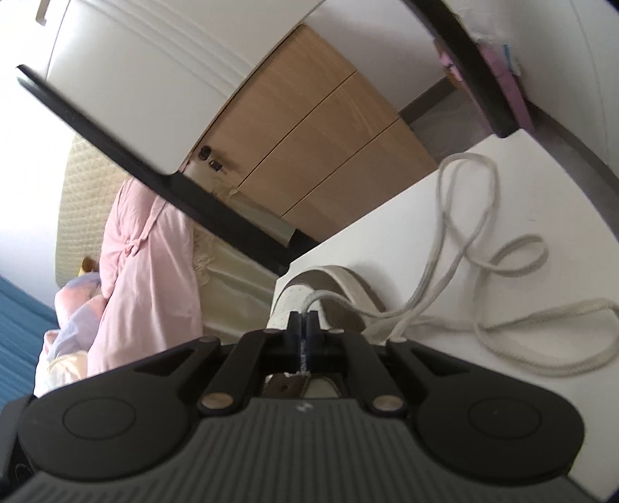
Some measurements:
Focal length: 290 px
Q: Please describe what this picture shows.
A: A black gripper is positioned over a shoe with a long pale lace on a white table, with wooden drawers and pink fabric visible in the background of a room.
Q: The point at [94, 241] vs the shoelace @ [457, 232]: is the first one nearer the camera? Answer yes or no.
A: no
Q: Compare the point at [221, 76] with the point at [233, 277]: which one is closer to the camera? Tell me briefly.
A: Should be the point at [221, 76].
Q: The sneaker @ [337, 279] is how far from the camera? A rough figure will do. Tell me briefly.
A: About 23cm.
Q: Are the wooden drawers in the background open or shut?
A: The wooden drawers are shut.
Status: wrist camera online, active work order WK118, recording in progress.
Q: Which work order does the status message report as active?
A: The active work order is WK118.
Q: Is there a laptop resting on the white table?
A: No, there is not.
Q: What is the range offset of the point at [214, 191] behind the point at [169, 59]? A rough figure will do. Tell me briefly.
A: Looks like 60cm.
